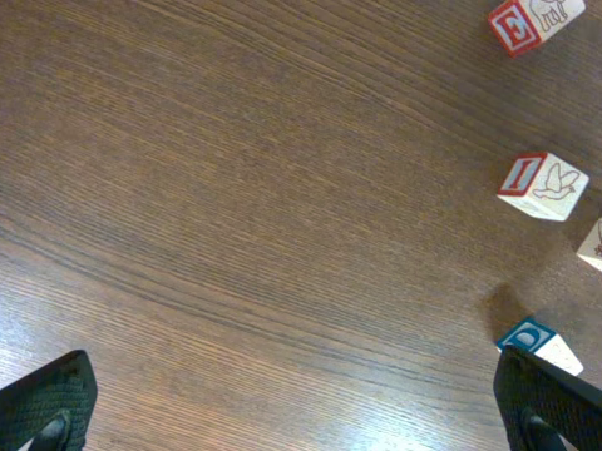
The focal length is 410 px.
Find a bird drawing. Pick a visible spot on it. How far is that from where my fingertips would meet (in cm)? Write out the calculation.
Where the fingertips would meet: pixel (293, 370), depth ≈ 9.5 cm
Bird drawing: pixel (561, 181), depth ≈ 23.3 cm
Ahead = object depth - fingertip depth = 23.3 - 9.5 = 13.8 cm
Right of the fingertips ≈ 15.3 cm
Down from the fingertips ≈ -6.0 cm
Total distance = √(ahead² + right² + down²) = √(13.8² + 15.3² + (-6.0)²) = 21.5 cm
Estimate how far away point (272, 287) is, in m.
0.257
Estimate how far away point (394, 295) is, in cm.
26.5
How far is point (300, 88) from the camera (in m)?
0.244
